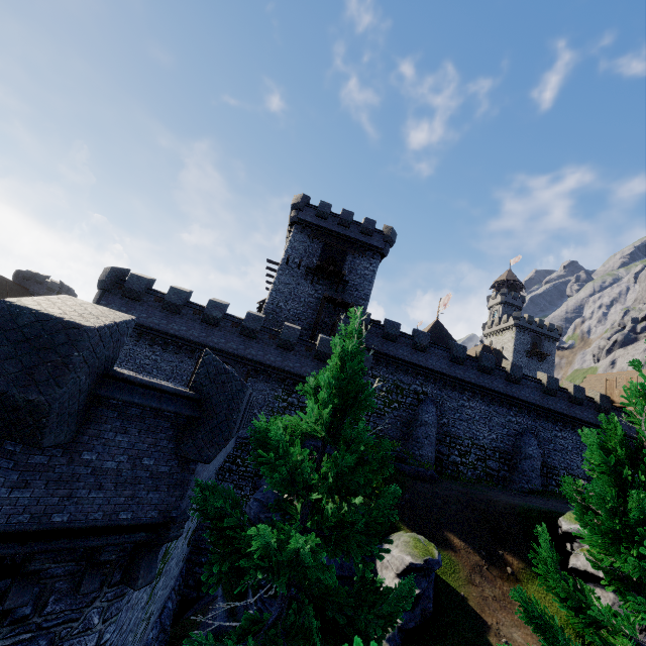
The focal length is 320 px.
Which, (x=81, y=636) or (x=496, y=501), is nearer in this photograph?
(x=81, y=636)

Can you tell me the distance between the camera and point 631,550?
5207 millimetres

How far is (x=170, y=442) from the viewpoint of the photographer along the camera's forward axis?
667 centimetres

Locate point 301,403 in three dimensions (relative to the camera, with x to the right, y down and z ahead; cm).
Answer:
(-168, 620, 2494)

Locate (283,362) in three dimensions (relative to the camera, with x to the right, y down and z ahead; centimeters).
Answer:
(-308, 308, 2498)

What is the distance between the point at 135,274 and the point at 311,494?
2353 centimetres

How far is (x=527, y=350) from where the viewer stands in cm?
6644

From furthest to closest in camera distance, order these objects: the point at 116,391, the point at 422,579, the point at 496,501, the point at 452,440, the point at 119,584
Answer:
the point at 452,440, the point at 496,501, the point at 422,579, the point at 119,584, the point at 116,391

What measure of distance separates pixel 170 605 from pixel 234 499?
1606cm

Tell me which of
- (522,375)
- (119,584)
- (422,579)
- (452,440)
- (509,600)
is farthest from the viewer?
(522,375)

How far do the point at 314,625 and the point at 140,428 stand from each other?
180 inches

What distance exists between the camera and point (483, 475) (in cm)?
2897

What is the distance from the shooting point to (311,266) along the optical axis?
106 feet

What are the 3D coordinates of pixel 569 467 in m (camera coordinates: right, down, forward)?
(23.46, 13.77, 30.70)

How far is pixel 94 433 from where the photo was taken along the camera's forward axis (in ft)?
18.3

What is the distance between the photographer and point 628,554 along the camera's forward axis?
16.8 ft

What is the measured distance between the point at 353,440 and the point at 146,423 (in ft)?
13.3

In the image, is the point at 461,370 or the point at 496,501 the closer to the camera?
the point at 496,501

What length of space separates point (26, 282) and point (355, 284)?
64869 millimetres

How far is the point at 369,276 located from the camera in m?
34.0

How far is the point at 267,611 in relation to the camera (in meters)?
13.1

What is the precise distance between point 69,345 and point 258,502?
1253 centimetres
